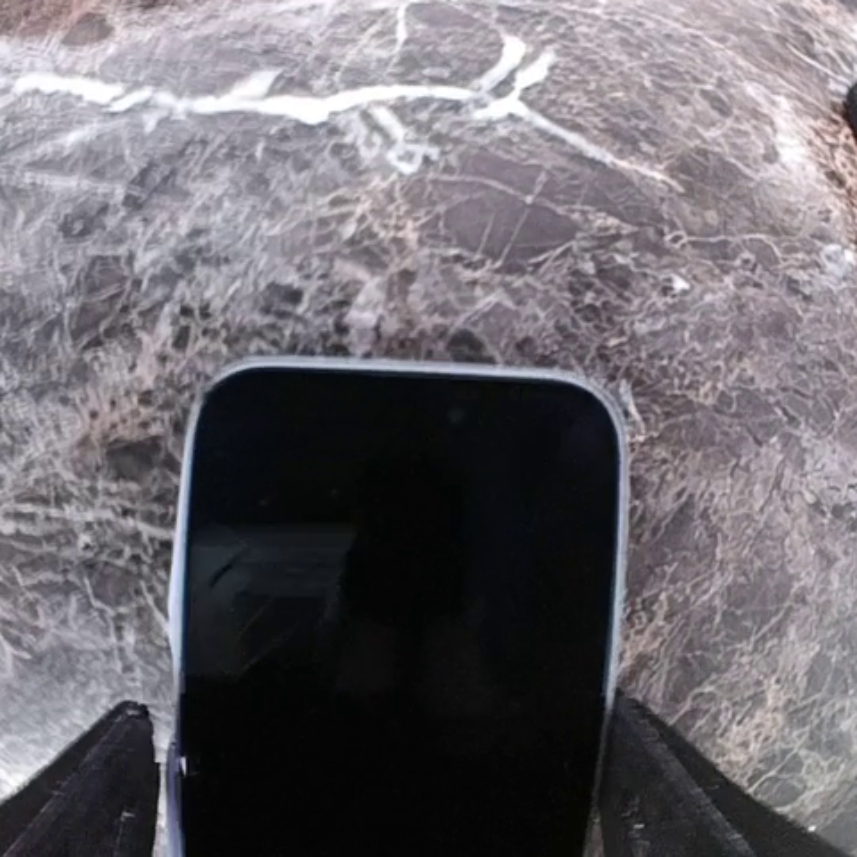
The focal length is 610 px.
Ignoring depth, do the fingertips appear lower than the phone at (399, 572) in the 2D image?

yes

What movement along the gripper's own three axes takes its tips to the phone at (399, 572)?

right 0.3 cm, up 2.6 cm, forward 1.4 cm

